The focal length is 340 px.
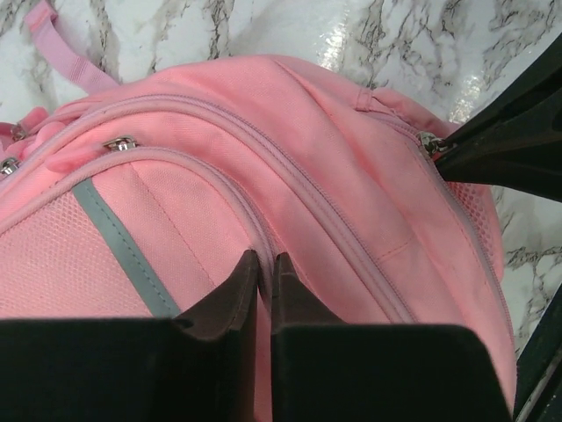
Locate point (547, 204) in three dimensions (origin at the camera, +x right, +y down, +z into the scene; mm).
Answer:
(194, -8, 250)

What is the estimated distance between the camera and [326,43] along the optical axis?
0.836 feet

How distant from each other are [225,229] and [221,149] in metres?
0.036

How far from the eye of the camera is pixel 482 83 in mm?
245

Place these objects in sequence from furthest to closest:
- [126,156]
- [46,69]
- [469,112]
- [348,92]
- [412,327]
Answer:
[46,69], [469,112], [348,92], [126,156], [412,327]

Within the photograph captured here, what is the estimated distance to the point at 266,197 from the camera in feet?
0.495

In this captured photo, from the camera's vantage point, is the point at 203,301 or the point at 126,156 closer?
the point at 203,301

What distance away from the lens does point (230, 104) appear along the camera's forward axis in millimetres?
158

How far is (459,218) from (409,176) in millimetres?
32

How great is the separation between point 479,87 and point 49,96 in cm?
34.0

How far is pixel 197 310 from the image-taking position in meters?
0.084

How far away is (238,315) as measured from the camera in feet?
0.266

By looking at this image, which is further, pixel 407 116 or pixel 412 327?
pixel 407 116

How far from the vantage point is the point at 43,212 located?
0.494 feet

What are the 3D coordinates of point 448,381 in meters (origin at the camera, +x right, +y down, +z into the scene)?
(0.015, 0.015, 0.030)

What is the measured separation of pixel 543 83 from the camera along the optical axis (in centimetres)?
11.3

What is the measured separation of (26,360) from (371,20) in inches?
11.09

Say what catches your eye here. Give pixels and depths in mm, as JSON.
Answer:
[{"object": "grey strip", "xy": [123, 242], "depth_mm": 150}]
